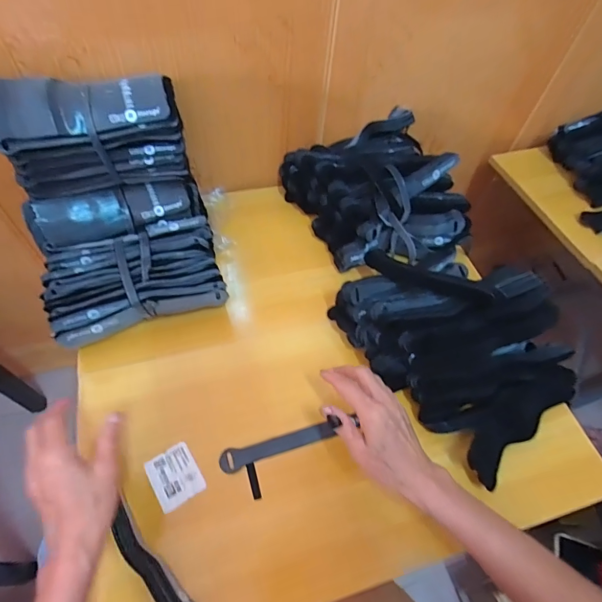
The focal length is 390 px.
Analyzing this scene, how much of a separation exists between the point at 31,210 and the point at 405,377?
516 mm

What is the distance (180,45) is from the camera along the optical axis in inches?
19.48

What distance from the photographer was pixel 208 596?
1.448 ft

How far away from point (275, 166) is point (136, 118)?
10.72 inches

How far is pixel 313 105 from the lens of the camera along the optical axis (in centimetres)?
60.4

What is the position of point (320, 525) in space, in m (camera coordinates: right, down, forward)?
(0.024, 0.279, 0.480)

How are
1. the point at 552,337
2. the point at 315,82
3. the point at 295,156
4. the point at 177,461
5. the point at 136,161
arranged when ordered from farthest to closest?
the point at 552,337
the point at 295,156
the point at 315,82
the point at 136,161
the point at 177,461

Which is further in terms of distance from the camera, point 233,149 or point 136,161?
point 233,149

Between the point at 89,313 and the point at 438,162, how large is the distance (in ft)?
1.686

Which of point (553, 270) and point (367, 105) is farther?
point (553, 270)

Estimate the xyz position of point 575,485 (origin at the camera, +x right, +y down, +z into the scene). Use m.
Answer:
(0.334, 0.224, 0.470)

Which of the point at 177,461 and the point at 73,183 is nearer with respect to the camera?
the point at 177,461

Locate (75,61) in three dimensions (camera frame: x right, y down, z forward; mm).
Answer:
(-272, -290, 467)

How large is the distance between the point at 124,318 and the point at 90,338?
4.5 centimetres

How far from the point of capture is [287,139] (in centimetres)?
63.8

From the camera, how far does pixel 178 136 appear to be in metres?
0.485

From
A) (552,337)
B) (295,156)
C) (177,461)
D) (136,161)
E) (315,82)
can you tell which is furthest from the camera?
(552,337)

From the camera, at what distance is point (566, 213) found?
2.339ft

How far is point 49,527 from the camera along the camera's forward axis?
0.306m

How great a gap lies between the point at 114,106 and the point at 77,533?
43.9 cm

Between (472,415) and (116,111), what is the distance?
55.6 centimetres

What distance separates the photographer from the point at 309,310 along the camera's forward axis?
1.877 ft

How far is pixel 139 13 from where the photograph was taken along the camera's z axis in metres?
0.459
